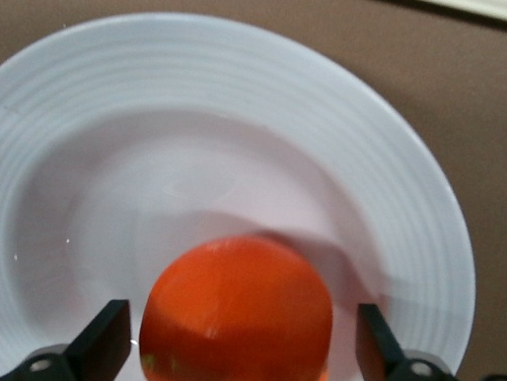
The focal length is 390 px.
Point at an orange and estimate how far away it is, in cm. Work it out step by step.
Location: (236, 320)
Endpoints: (142, 326), (332, 326)
Span in the image = 332 - 142 = 190 px
Physical span: about 6.7 cm
Distance from the camera = focal length * physical span / span in the image = 390 * 6.7 / 190 = 13.8 cm
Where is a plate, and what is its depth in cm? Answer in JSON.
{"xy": [195, 81], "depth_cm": 12.7}
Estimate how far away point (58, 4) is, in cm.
15.1
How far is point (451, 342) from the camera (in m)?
0.145
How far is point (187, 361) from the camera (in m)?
0.129
